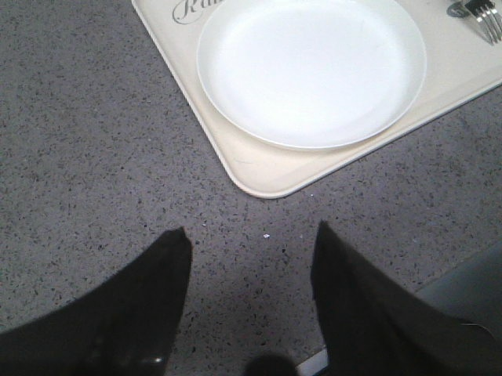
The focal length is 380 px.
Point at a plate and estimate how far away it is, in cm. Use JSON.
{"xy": [314, 74], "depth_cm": 32.6}
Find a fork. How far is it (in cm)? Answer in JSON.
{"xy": [489, 19], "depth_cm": 33.4}
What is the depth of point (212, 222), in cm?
27.6
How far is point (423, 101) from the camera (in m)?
0.310
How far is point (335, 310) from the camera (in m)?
0.103
